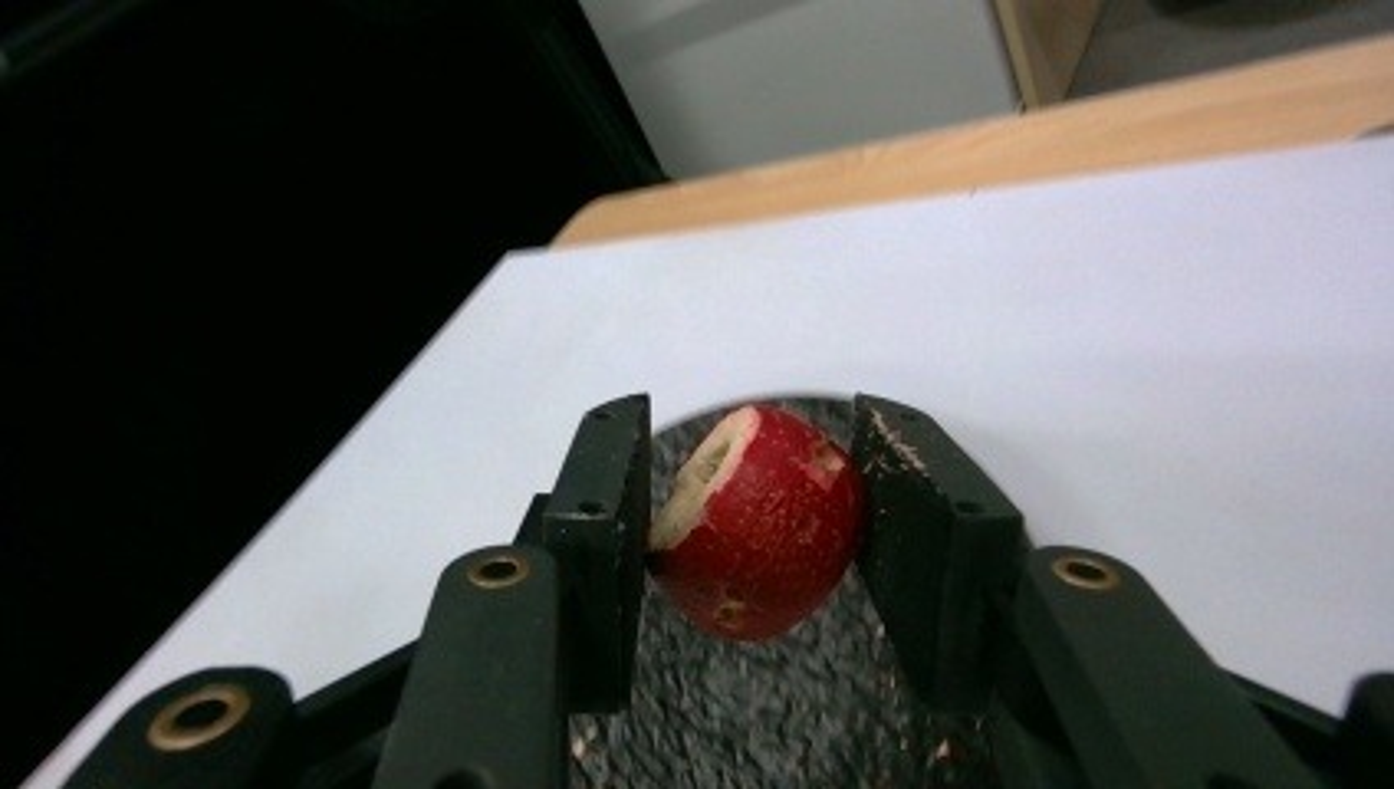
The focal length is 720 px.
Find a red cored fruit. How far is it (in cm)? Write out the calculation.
Position in the image: (757, 524)
Edge pixels: (702, 627), (814, 430)
Span in pixels = sqrt((814 - 702)^2 + (627 - 430)^2) = 227 px
Real span ≈ 2.9 cm
Depth = focal length * real span / span in pixels = 720 * 2.9 / 227 = 9.2 cm
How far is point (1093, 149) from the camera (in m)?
0.330
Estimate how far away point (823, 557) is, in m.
0.089
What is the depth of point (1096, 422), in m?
0.222
